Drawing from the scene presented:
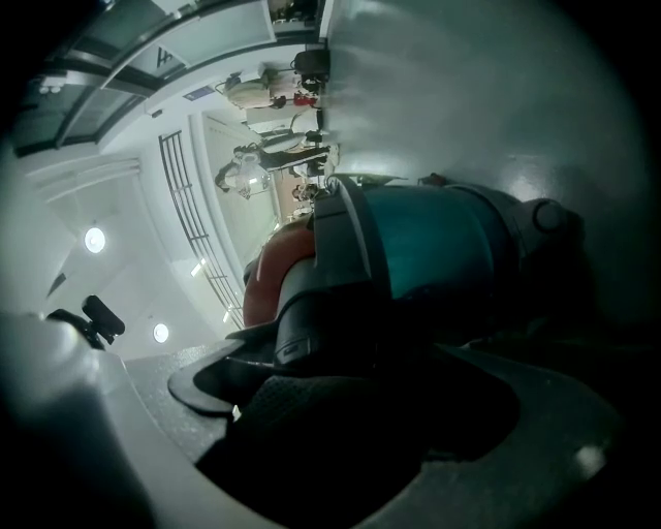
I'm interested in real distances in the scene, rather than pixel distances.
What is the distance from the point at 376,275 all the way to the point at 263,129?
4.488 m

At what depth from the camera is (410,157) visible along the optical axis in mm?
484

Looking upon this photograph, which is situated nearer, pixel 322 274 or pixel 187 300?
pixel 322 274

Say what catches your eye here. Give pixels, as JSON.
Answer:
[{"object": "black fitting", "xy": [311, 321]}, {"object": "drum", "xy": [434, 249]}]

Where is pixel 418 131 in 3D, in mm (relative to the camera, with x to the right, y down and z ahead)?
(296, -454, 399)

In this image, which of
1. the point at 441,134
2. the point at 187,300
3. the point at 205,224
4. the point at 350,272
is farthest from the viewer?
the point at 187,300

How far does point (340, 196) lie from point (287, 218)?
8759mm

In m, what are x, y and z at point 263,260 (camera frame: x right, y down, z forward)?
(-0.073, -0.004, 0.161)

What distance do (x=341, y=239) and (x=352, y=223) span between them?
20 millimetres

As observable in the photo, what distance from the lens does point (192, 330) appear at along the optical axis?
416.3 centimetres

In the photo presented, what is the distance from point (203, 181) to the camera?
8.103ft

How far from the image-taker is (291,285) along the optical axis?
0.136 metres

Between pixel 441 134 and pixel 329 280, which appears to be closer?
pixel 329 280

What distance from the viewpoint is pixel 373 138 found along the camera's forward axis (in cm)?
73.0

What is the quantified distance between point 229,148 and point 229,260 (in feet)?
9.986

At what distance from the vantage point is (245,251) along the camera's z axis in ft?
13.142

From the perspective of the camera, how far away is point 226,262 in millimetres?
3483

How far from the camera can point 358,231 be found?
13.1 cm
